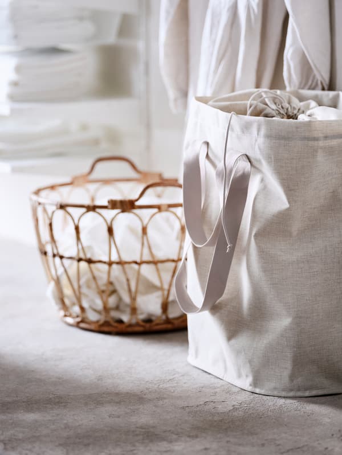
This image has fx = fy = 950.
Along the optical axis, what's the offset from the drawstring cord @ (224, 184) to the basket handle @ (122, 159)? No need to be exact.
Answer:
0.7 m
Along the optical axis, what's the offset from the point at (35, 386) to the point at (31, 282)? No need to be exact.
Answer:
0.8 m
how far is it the point at (35, 386) to the woven rattan basket @ (113, 266)
No need to be exact.
Answer:
0.5 m
I want to know how far the basket rim @ (112, 202) is from the camera. No need to be exact.
Answer:
2.5 m
